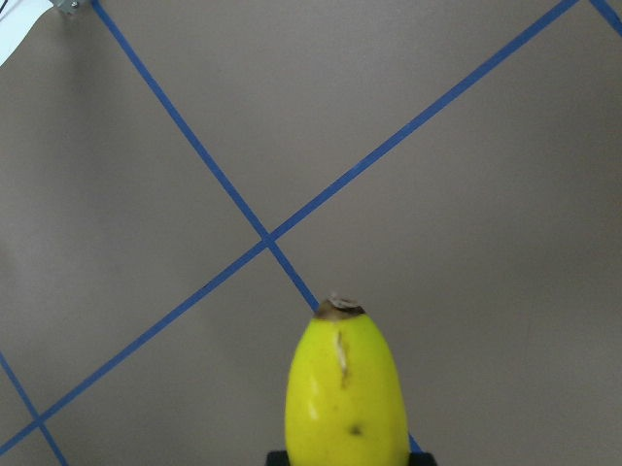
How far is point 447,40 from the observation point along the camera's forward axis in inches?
17.44

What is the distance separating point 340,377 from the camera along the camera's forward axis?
0.136 meters

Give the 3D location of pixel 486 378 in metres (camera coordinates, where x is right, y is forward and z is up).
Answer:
(0.173, 0.442, -0.145)

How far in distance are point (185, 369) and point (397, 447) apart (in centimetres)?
44.1

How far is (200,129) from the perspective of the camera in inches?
20.18

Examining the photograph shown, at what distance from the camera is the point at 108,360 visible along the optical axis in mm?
553

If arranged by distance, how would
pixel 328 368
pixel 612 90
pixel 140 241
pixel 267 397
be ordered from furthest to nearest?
pixel 140 241 > pixel 267 397 > pixel 612 90 > pixel 328 368

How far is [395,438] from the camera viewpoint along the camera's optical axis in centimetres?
13.4

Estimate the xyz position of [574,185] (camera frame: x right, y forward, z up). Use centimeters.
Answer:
(24.6, 41.8, 4.3)

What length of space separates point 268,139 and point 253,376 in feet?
0.872

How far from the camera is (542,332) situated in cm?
42.9

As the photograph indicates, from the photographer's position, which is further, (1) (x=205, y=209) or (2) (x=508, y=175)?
(1) (x=205, y=209)

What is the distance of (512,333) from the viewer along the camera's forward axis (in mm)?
436

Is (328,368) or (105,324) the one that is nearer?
(328,368)

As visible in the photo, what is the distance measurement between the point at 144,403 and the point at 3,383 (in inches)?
8.50

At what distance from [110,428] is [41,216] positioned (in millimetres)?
281

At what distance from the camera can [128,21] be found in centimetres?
53.1

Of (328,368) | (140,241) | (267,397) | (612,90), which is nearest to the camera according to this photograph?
(328,368)

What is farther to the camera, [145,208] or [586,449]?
[145,208]

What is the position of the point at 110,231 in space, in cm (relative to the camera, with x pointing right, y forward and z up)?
(-24.5, 54.6, 0.0)

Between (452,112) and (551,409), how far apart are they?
30.3 centimetres

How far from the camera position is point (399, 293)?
46.2 cm

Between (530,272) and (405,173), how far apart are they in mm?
153
